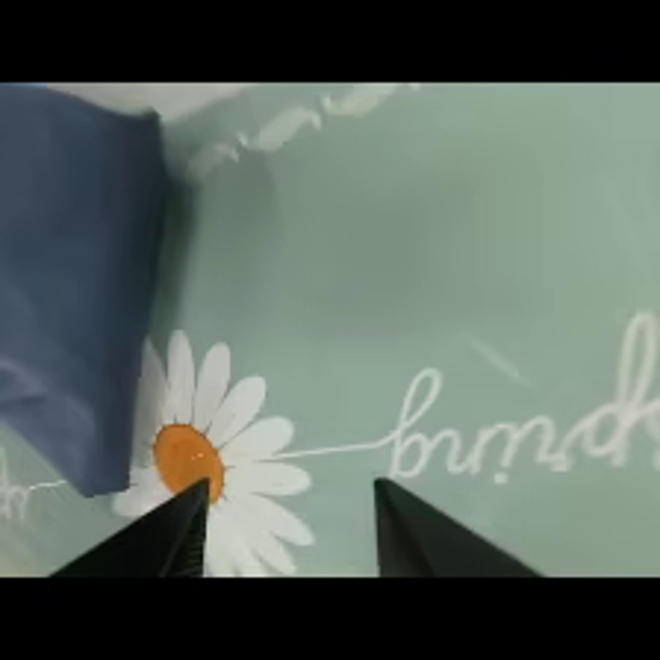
[request] i need the depth for the spot at [587, 522]
[reply] 22.2 cm
[request] The spot at [487, 302] is how far from the camera?
[reply] 22.0 cm
[request] What's nearer the camera in this picture, the spot at [81, 352] or the spot at [534, 201]?
[reply] the spot at [534, 201]
[request] Check: the spot at [590, 543] nearer than 38 cm to camera?
[reply] yes
[request] How far apart, point to point, are the spot at [540, 428] and the spot at [81, 352]?
[reply] 18.5 cm
[request] Please report the distance between the lens and the spot at [481, 458].
[reply] 23.5 cm
[request] Estimate the camera's range to the spot at [540, 428].
[reply] 22.2 cm
[request] I'm wondering how far the spot at [481, 458] is from the spot at [534, 201].
[reply] 8.7 cm
